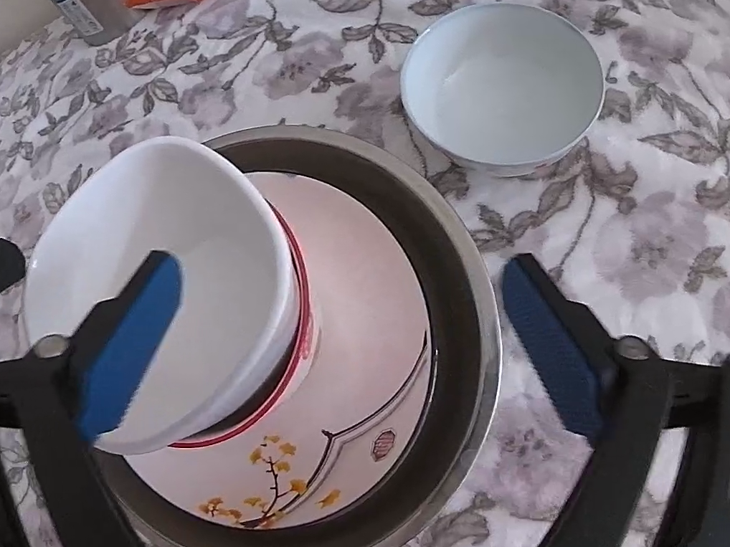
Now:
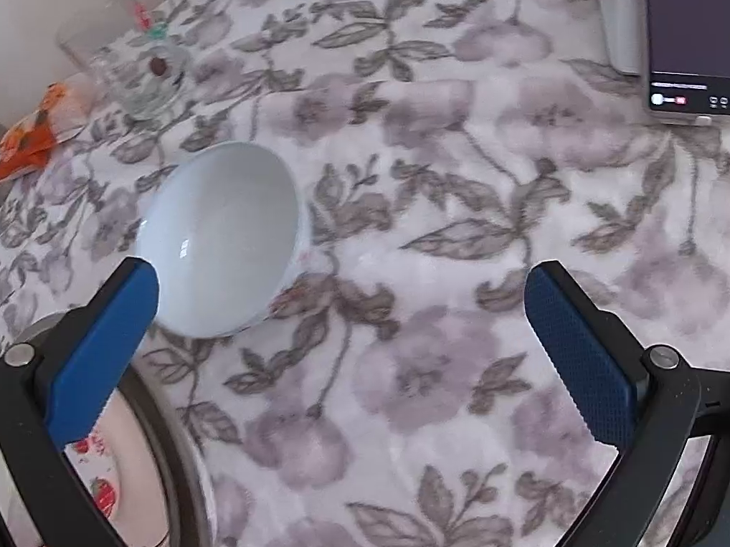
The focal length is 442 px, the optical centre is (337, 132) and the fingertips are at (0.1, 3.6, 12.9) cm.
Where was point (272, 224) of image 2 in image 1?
[568, 84]
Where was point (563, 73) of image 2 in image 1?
out of view
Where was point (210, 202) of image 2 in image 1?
[478, 52]
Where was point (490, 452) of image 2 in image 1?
[696, 328]
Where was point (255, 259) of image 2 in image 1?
[546, 110]
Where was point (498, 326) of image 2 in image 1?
[708, 220]
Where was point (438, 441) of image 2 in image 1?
[660, 313]
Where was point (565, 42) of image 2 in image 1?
out of view
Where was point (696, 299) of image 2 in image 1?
out of view
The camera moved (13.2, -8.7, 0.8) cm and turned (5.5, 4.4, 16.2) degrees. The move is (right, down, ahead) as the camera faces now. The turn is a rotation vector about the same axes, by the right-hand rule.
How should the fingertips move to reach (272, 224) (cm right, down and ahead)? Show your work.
In image 1: (568, 84)
Lens distortion: too large to triangulate
Depth by eye ~ 24.6 cm
Right of the camera = (x - centre x) * depth / focal length = (272 - 337) * 24.6 / 442 = -3.6 cm
Down from the camera = (y - centre y) * depth / focal length = (224 - 132) * 24.6 / 442 = 5.1 cm
Offset = (right, down, depth) - fingertips = (-3.6, 5.1, 24.6) - (0.1, 3.6, 12.9) = (-3.7, 1.5, 11.7) cm
Between the fingers? no
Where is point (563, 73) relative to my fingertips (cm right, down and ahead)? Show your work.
In image 1: out of view, so can't triangulate
Depth by eye ~ 24.7 cm
Right of the camera ~ 14.0 cm
Down from the camera ~ -3.6 cm
Offset = (right, down, depth) - fingertips = (14.0, -3.6, 24.7) - (0.1, 3.6, 12.9) = (13.9, -7.2, 11.8) cm
Between the fingers? no
